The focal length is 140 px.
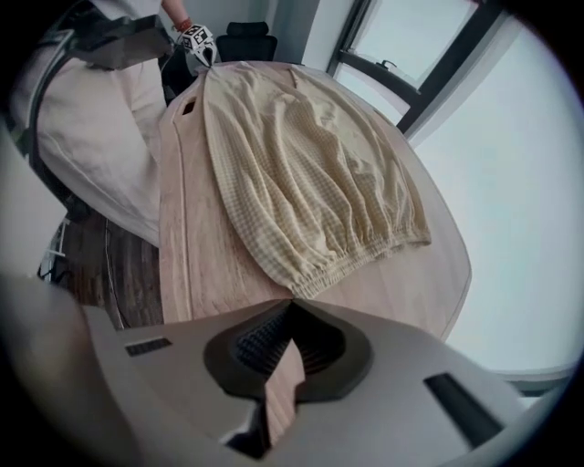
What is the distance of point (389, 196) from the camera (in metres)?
0.218

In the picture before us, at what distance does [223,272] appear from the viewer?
0.123m

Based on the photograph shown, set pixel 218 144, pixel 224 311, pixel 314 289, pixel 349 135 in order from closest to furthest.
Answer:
pixel 224 311 → pixel 314 289 → pixel 218 144 → pixel 349 135

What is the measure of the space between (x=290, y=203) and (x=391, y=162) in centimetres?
29.3

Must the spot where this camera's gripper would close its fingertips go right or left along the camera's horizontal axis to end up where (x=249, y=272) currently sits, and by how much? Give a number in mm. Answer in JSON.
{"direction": "left", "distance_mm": 34}

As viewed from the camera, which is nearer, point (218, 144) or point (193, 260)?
point (193, 260)

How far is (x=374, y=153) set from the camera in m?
0.249

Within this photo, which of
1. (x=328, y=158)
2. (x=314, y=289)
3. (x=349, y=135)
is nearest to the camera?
(x=314, y=289)

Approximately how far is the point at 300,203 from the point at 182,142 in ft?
0.716

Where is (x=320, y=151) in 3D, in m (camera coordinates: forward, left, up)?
(0.207, -0.049, 0.131)

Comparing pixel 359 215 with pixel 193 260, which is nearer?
pixel 193 260

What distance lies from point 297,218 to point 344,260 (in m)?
0.074

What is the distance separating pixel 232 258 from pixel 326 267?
0.326 ft

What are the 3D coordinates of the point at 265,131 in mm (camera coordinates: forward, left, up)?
(191, 42, 160)

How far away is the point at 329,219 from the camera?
167mm

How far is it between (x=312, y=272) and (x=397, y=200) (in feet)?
0.740

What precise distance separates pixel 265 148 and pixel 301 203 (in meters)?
0.102

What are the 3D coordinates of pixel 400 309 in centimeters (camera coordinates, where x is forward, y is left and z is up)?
(15.0, -15.4, -11.2)

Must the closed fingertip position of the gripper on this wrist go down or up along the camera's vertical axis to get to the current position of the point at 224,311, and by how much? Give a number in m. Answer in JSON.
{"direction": "down", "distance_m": 0.022}

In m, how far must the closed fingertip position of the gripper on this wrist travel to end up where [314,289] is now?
0.042

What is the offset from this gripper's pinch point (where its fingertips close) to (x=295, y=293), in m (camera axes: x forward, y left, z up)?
(0.022, -0.011, -0.008)

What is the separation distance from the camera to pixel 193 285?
0.112m

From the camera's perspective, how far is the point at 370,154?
0.240 m

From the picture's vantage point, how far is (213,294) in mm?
114

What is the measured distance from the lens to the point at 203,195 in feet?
0.477

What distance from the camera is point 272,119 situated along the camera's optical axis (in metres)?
0.204
